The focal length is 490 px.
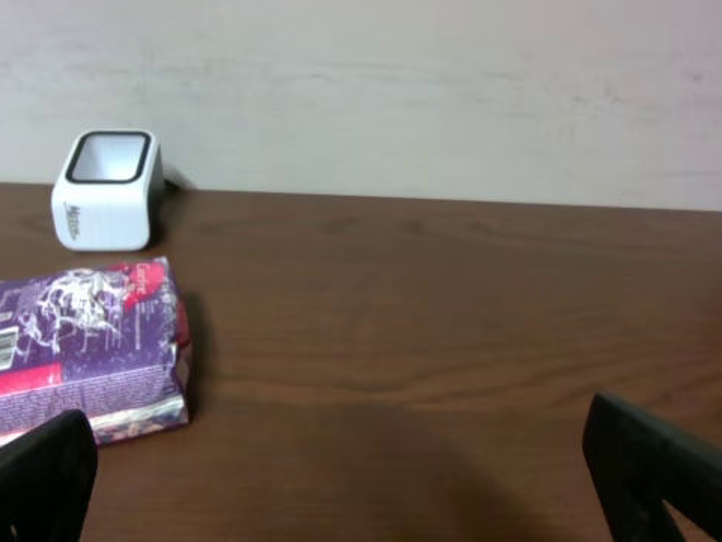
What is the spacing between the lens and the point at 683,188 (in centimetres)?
63.2

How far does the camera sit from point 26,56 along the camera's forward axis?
0.515 metres

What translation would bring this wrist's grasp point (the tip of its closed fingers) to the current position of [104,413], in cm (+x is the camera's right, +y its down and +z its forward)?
(-13.1, 4.2, 15.8)

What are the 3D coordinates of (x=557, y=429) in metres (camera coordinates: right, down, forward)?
(0.123, 0.100, 0.316)

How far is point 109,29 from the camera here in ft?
1.659

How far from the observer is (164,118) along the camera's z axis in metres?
0.557

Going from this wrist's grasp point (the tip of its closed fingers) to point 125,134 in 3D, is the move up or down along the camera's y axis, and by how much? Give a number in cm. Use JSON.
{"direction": "up", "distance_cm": 17.6}

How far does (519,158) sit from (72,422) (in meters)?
0.594

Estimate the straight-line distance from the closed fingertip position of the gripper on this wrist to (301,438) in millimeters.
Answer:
211

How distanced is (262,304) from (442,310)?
0.152 metres

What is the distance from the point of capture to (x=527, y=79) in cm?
55.5

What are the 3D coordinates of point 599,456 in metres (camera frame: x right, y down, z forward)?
(0.044, 0.035, 0.093)

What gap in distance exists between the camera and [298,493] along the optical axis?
0.862 ft

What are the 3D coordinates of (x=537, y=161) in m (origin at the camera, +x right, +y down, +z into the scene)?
(0.213, -0.132, 0.605)

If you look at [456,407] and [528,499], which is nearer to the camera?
[528,499]

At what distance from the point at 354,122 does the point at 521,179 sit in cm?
21.9

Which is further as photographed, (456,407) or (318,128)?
(318,128)

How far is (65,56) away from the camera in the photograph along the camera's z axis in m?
0.517

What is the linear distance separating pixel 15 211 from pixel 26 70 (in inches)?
6.34

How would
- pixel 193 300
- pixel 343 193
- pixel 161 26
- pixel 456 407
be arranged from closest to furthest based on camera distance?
pixel 456 407
pixel 193 300
pixel 161 26
pixel 343 193

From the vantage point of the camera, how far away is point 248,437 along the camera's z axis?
291mm

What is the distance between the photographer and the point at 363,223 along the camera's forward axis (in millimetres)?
548

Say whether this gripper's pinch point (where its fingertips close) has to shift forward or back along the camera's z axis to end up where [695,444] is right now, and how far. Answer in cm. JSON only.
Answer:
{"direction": "back", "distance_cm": 2.1}

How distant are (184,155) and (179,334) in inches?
14.26

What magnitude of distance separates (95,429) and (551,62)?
1.828ft

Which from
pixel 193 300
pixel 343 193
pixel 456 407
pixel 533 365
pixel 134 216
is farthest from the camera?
pixel 343 193

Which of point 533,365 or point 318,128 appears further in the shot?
point 318,128
